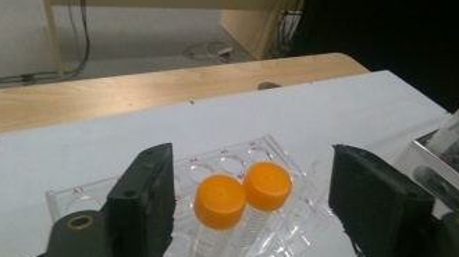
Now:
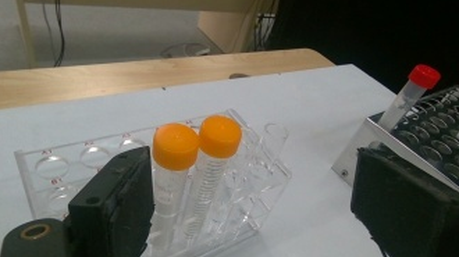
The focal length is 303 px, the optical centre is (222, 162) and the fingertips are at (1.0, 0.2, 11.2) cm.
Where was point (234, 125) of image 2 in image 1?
[284, 175]
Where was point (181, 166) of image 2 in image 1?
[227, 225]
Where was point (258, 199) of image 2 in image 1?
[298, 236]
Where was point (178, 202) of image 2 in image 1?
[218, 252]
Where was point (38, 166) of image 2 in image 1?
[69, 206]
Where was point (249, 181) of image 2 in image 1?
[291, 220]
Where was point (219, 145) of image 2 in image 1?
[266, 197]
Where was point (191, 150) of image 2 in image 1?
[238, 208]
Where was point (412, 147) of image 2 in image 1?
out of view
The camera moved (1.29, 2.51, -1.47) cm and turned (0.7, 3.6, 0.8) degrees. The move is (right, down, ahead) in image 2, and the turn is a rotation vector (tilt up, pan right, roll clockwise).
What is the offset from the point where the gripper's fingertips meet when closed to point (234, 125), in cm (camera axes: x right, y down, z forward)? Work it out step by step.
In image 1: (284, 175)
Lens distortion: small
With the camera's turn undone = (284, 175) rotated by (-0.7, -3.6, -0.8) degrees = (265, 178)
Shift in y = 178 - 125 = 53 px
Pixels from centre = 178 - 162 = 16 px
Depth = (focal length * move down - pixels from centre * move ahead) / shift = (303 * 2.51 - 16 * (-1.47)) / 53 = (760.53 - (-23.52)) / 53 = 784.05 / 53 = 14.8 cm
Right of the camera = (x - centre x) * depth / focal length = (234 - 222) * 14.8 / 303 = 0.6 cm
Down from the camera = (y - centre y) * depth / focal length = (125 - 162) * 14.8 / 303 = -1.8 cm
Offset = (right, down, depth) - fingertips = (0.6, -1.8, 14.8) - (1.0, 0.2, 11.2) = (-0.4, -2.0, 3.6) cm
If I closed now, would that point be between the fingertips? no
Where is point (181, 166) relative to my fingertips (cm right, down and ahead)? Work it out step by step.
In image 1: (227, 225)
Lens distortion: small
With the camera's turn undone = (227, 225) rotated by (-0.7, -3.6, -0.8) degrees = (209, 229)
Shift in y = 229 - 166 = 63 px
Pixels from centre = 229 - 162 = 67 px
Depth = (focal length * move down - pixels from centre * move ahead) / shift = (303 * 2.51 - 67 * (-1.47)) / 63 = (760.53 - (-98.49)) / 63 = 859.02 / 63 = 13.6 cm
Right of the camera = (x - centre x) * depth / focal length = (181 - 222) * 13.6 / 303 = -1.8 cm
Down from the camera = (y - centre y) * depth / focal length = (166 - 162) * 13.6 / 303 = 0.2 cm
Offset = (right, down, depth) - fingertips = (-1.8, 0.2, 13.6) - (1.0, 0.2, 11.2) = (-2.8, 0.0, 2.4) cm
If I closed now, would that point be between the fingertips? no
